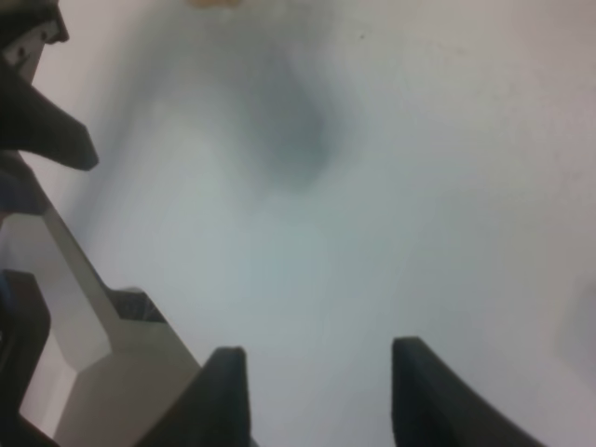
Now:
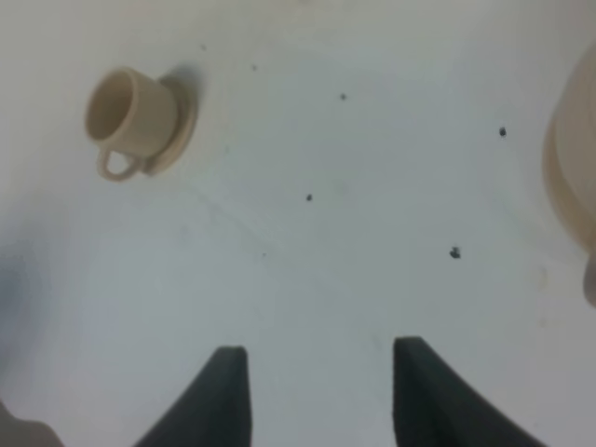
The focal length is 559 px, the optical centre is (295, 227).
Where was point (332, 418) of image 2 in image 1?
[448, 173]
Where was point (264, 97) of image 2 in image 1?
out of view
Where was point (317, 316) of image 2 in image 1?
[425, 53]
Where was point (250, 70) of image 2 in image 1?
out of view
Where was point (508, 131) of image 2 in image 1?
out of view
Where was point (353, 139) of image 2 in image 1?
out of view
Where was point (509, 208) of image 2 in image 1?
out of view
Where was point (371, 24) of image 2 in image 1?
out of view
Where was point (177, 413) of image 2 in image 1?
on the gripper
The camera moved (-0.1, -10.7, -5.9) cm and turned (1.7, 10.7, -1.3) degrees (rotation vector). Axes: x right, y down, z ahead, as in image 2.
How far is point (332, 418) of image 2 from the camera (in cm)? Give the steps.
Same point in image 1: (448, 173)
Lens distortion: small
With the camera's turn undone = (448, 173) rotated by (-1.7, -10.7, 1.3) degrees = (341, 193)
Shift in y = 193 - 418 = -225 px
Pixels from centre = 193 - 227 = -34 px
Depth = (focal length * move down - pixels from centre * move ahead) / shift = (559 * (-10.7) - (-34) * (-5.9)) / (-225) = (-5981.3 - 200.6) / (-225) = -6181.9 / (-225) = 27.5 cm
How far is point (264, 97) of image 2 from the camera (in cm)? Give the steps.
Same point in image 1: out of view, so can't triangulate
Depth: about 34.7 cm
